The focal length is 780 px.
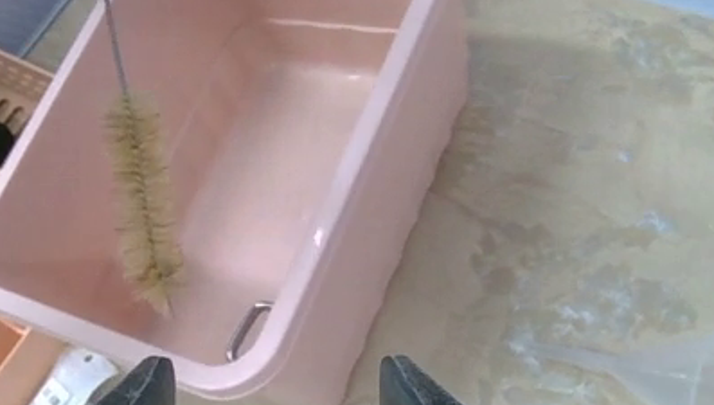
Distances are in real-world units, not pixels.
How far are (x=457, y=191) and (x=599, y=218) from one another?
87mm

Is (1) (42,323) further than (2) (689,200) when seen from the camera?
No

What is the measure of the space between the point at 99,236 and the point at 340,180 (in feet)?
0.700

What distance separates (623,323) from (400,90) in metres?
0.180

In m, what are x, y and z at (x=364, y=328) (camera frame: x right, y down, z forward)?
(0.004, 0.075, 0.460)

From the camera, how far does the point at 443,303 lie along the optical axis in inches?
18.56

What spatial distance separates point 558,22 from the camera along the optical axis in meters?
0.547

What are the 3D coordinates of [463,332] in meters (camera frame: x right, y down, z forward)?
(0.061, 0.076, 0.459)

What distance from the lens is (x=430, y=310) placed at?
471mm

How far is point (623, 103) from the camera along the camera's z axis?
0.502 metres

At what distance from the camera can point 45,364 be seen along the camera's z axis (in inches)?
20.61

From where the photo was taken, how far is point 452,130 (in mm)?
521

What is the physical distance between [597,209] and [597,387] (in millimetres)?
107

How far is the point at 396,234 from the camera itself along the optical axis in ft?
1.516

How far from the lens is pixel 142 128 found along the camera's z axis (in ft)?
1.029

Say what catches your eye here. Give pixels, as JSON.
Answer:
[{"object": "clear funnel", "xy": [677, 375]}]

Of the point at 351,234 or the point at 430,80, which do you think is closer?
the point at 351,234
